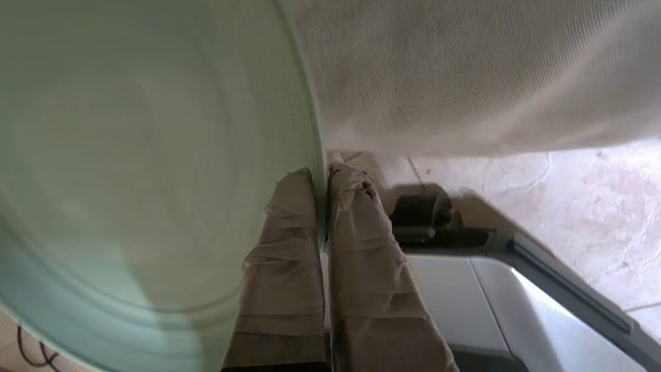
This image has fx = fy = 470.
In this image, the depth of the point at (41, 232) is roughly 7.6 inches.
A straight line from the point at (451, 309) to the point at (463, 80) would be 12.0 inches long.
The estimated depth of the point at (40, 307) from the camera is 7.3 inches.
